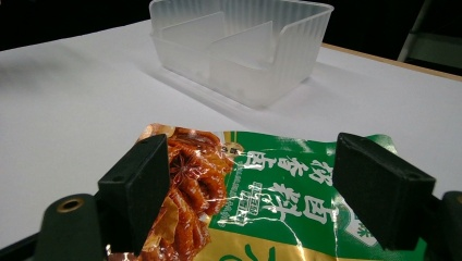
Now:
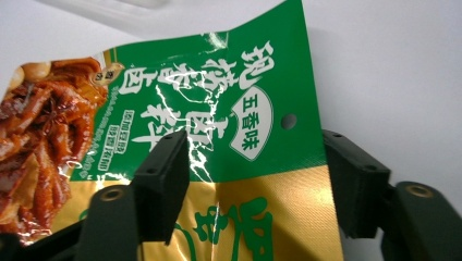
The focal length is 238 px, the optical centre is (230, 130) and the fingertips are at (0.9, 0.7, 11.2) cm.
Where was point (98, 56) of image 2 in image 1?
[218, 133]
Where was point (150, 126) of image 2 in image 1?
[278, 199]
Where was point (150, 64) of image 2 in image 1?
[267, 151]
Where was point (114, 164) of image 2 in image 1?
[250, 222]
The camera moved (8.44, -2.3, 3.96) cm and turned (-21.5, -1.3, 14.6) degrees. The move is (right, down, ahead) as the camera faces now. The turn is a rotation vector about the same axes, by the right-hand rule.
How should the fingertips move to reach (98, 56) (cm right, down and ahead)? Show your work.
Same point in image 1: (218, 133)
Lens distortion: small
Without the rotation = (218, 133) rotated by (21.5, 1.3, -14.6) degrees = (212, 43)
Shift in x = 212 − 98 = 114 px
Pixels from centre = 212 − 230 = -18 px
Depth = (focal length × move right − pixels from centre × move ahead) / shift = (238 × 8.44 − (-18) × 3.96) / 114 = (2008.72 − (-71.28)) / 114 = 2080 / 114 = 18.2 cm
Right of the camera ≈ -10.2 cm
Down from the camera ≈ -5.8 cm
Offset = (right, down, depth) − fingertips = (-10.2, -5.8, 18.2) − (0.9, 0.7, 11.2) = (-11.1, -6.5, 7.0) cm
Would closing now pinch that exact spot? no
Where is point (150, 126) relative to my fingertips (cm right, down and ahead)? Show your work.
Same point in image 1: (278, 199)
Lens distortion: small
Without the rotation = (278, 199) rotated by (21.5, 1.3, -14.6) degrees = (287, 94)
Shift in x = 287 − 150 = 137 px
Pixels from centre = 287 − 230 = 57 px
Depth = (focal length × move right − pixels from centre × move ahead) / shift = (238 × 8.44 − 57 × 3.96) / 137 = (2008.72 − 225.72) / 137 = 1783 / 137 = 13.0 cm
Right of the camera = (x − centre x) × depth / focal length = (150 − 230) × 13.0 / 238 = -4.4 cm
Down from the camera = (y − centre y) × depth / focal length = (126 − 130) × 13.0 / 238 = -0.2 cm
Offset = (right, down, depth) − fingertips = (-4.4, -0.2, 13.0) − (0.9, 0.7, 11.2) = (-5.3, -0.9, 1.8) cm
Would closing now pinch that exact spot? no
